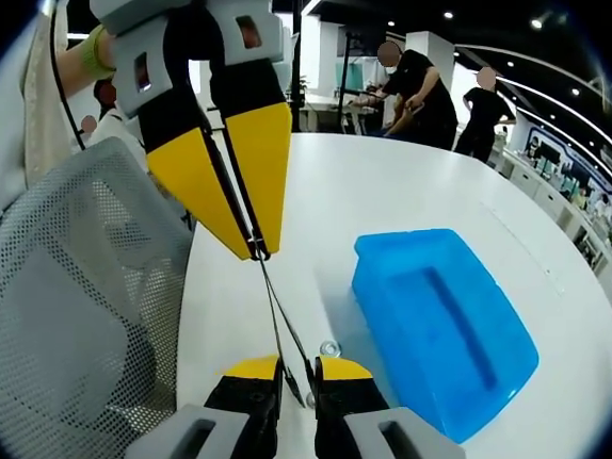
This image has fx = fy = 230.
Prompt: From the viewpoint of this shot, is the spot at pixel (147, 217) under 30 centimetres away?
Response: yes

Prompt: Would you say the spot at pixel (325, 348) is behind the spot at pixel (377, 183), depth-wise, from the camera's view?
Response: no

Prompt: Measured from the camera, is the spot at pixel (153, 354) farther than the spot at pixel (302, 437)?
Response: yes

